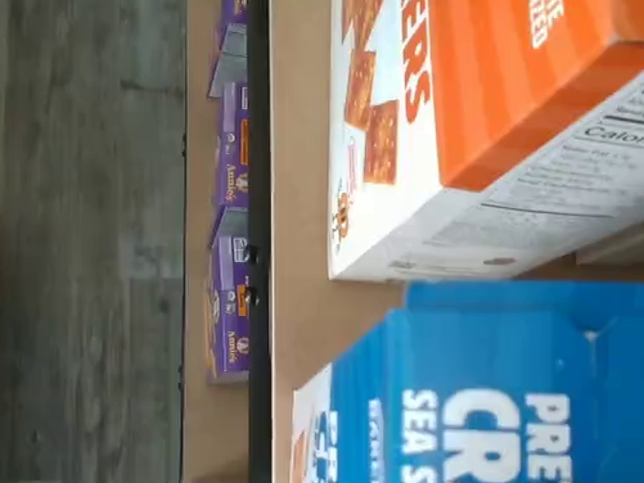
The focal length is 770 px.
is the camera less than 100 cm away from the surface at (246, 328)
Write 1 for yes and 0 for no.
1
From this vantage point, how far off is the surface at (237, 280)? No need to be exact. Reply in plain English.
The surface at (237, 280) sits about 77 cm away.
What is the true 3D distance from the surface at (251, 373) to the surface at (49, 18)? No need to be exact. Reply in plain English.
Best guess: 87 cm.
Which has more distance from the camera: the surface at (91, 63) or the surface at (532, 70)? Reply in plain English.
I think the surface at (91, 63).
How far back is the surface at (49, 18) relative to the surface at (251, 373), as seen by the camera? No need to be exact. Reply in plain English.
That's about 72 cm.
What is the depth value of the surface at (238, 342)? No need to be exact. Reply in plain English.
The depth is 76 cm.
Say how far the surface at (91, 63) is from the surface at (532, 70). No need to be exact. Reply in plain English.
Roughly 101 cm.
